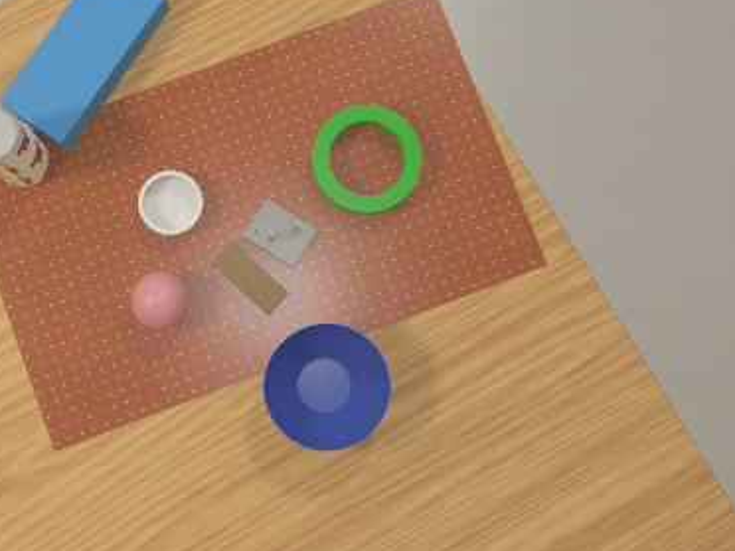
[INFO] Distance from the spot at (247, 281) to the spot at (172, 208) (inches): 4
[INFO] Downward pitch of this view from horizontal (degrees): 83
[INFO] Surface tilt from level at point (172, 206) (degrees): 0
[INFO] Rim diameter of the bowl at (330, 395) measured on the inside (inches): 5
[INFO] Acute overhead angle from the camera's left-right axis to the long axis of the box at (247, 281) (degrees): 43
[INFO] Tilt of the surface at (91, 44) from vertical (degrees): 90
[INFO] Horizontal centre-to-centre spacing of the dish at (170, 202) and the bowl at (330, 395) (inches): 9
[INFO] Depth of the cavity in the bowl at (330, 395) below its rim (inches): 2
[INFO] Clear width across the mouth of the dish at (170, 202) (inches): 2
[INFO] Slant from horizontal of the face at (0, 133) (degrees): 0
